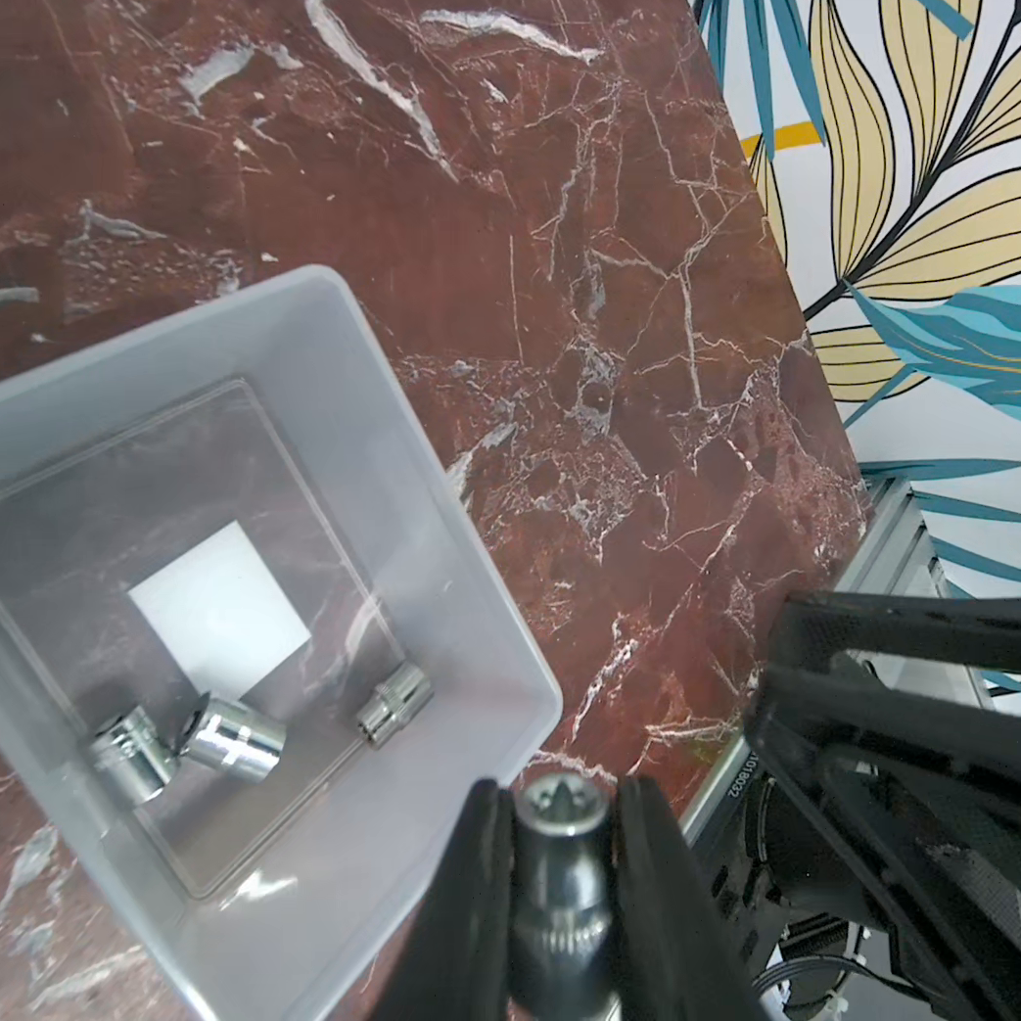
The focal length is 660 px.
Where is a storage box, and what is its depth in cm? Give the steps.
Position in the image: (69, 377)
Edge pixels: (65, 358), (379, 953)
Size in the image = sqrt((379 - 65)**2 + (953 - 358)**2) = 673 px
Actual size ~ 14.6 cm
Depth = focal length * actual size / size in the image = 660 * 14.6 / 673 = 14.3 cm
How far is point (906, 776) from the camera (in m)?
0.108
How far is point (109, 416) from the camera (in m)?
0.185
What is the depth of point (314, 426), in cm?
22.2
